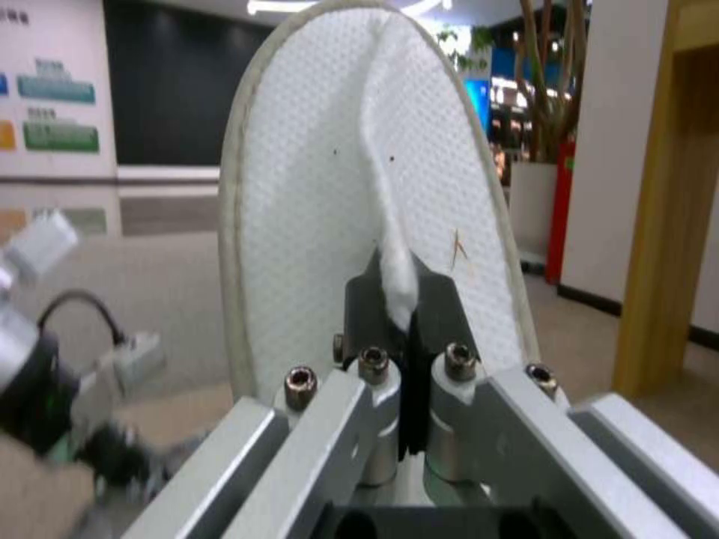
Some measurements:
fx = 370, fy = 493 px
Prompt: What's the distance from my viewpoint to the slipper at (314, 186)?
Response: 0.14 m

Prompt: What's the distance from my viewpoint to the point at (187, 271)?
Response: 1.95 m

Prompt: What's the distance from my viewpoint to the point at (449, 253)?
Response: 0.14 m

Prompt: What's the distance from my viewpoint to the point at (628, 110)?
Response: 1.46 m

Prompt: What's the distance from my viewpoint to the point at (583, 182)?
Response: 1.63 m

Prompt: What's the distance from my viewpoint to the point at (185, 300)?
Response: 1.63 m

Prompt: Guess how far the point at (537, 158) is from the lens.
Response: 2.11 m

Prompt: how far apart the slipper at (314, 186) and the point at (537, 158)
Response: 2.28 m

